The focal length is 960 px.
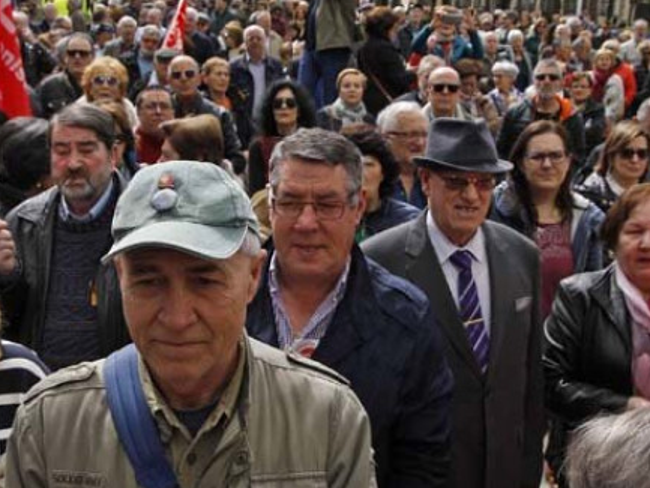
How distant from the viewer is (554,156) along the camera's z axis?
4.75 metres

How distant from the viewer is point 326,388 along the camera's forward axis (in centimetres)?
180

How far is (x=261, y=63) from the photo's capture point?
1048cm

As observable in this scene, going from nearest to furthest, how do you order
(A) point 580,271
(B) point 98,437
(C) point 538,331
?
(B) point 98,437, (C) point 538,331, (A) point 580,271

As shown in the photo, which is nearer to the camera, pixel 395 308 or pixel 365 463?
pixel 365 463

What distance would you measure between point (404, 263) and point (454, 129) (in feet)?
1.95

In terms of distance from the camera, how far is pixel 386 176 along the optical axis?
15.3 feet

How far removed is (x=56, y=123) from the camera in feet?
13.7

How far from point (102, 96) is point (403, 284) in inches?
185

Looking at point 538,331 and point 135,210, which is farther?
point 538,331

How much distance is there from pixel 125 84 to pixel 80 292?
13.4ft

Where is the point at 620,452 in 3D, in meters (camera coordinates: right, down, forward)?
(0.60, 0.42, 1.92)

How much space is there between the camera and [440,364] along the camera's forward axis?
280 centimetres

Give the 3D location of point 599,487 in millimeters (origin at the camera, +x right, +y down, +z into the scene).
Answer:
(558, 494, 1919)

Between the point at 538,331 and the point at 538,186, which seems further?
the point at 538,186

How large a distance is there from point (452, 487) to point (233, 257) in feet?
5.99

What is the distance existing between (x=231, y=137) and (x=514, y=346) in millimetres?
4682

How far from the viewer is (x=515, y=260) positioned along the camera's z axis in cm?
349

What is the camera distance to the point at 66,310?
3802 mm

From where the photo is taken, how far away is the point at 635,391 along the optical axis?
11.1ft

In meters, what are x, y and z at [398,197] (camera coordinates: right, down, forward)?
(0.43, -0.27, 5.52)

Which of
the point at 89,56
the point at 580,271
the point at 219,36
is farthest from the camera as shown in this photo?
the point at 219,36

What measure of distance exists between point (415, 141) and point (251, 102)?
4802mm
